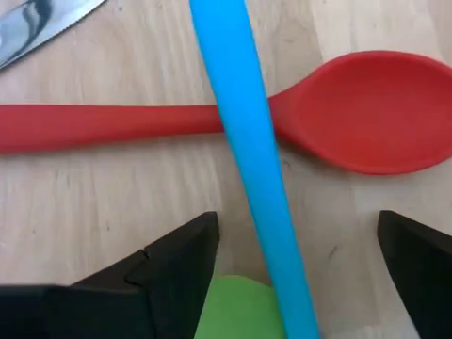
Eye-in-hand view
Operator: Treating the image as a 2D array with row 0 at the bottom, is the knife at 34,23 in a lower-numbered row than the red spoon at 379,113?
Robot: no
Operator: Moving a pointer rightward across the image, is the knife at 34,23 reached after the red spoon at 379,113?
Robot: no
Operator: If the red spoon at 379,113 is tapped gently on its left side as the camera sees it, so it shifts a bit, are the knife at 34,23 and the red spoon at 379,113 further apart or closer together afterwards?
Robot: further apart
